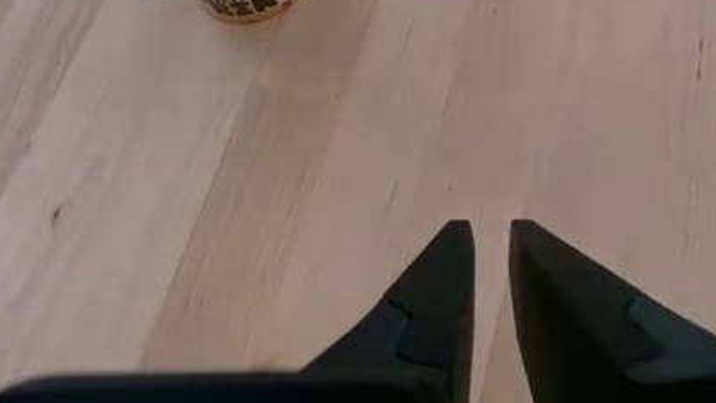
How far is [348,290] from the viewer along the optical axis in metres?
0.256

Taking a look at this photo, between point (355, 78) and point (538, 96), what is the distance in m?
0.089

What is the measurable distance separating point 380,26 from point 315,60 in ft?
0.120

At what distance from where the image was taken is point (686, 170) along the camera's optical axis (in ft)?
0.802

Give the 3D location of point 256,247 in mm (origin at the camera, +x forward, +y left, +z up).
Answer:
(268, 43, -20)

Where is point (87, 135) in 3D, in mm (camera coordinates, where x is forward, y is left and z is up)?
(296, 128, 32)

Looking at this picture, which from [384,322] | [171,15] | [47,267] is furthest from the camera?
[171,15]

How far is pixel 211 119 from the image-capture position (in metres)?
0.287

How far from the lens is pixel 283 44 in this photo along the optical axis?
292mm

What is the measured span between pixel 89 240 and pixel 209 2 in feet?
0.403

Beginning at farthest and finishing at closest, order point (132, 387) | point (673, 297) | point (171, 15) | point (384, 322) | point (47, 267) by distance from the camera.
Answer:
1. point (171, 15)
2. point (47, 267)
3. point (673, 297)
4. point (384, 322)
5. point (132, 387)

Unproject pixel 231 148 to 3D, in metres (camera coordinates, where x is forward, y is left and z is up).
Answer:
(0.282, 0.058, 0.025)

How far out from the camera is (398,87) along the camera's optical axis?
0.277 metres

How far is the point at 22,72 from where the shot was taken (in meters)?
0.311

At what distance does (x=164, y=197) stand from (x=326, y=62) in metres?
0.098

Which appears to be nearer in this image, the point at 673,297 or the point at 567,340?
the point at 567,340

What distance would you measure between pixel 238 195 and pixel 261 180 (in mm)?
12

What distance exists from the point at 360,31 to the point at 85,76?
138mm

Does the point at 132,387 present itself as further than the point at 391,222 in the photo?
No

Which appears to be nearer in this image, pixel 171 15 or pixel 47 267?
pixel 47 267

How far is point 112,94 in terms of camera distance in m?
0.299

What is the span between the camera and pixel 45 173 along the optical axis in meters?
0.293

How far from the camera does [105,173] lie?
0.289m
